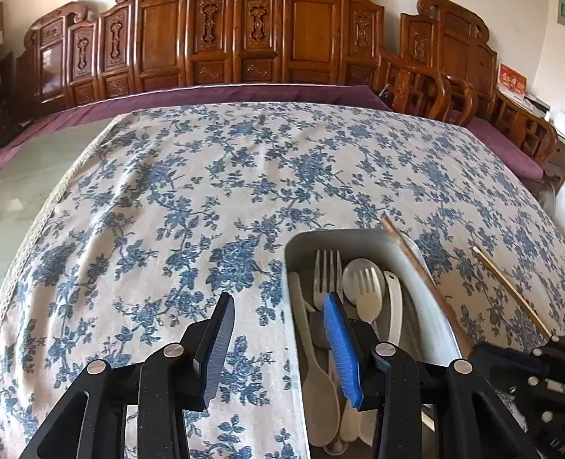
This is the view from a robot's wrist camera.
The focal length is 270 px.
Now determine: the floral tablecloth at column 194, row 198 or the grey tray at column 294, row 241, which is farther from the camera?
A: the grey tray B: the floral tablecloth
B: the floral tablecloth
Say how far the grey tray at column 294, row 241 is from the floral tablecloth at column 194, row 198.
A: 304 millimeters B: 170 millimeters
B: 170 millimeters
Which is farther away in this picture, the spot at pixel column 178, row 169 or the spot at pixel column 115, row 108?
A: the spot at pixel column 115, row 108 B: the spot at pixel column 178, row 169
A: the spot at pixel column 115, row 108
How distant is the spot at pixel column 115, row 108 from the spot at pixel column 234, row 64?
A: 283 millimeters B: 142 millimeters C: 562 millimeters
C: 562 millimeters
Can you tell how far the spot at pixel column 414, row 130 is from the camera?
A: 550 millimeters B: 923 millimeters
A: 550 millimeters
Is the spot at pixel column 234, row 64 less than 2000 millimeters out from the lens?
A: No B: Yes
B: Yes
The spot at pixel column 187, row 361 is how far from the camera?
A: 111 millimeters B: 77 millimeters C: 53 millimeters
B: 77 millimeters
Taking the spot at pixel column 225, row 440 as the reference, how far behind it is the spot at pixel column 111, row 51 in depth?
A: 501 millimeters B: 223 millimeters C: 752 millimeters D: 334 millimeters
C: 752 millimeters
